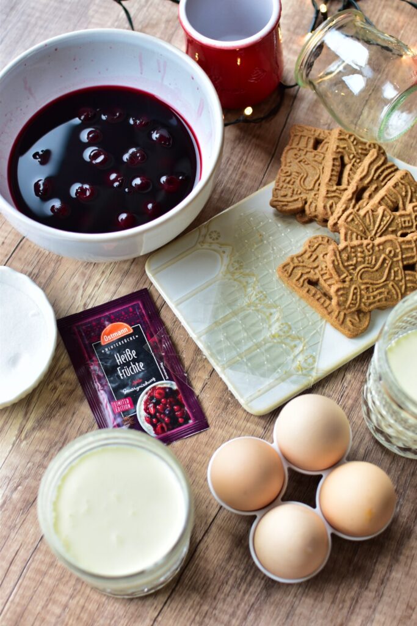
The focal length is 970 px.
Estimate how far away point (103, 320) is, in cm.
63.5
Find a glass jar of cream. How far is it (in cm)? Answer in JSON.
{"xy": [118, 511], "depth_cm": 54.1}
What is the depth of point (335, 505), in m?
0.564
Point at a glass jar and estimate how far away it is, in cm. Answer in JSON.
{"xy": [50, 497], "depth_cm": 54.4}
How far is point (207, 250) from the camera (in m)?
0.648
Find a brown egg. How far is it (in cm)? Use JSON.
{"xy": [358, 499], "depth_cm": 55.6}
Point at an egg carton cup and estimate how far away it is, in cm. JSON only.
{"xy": [280, 502], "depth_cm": 58.5}
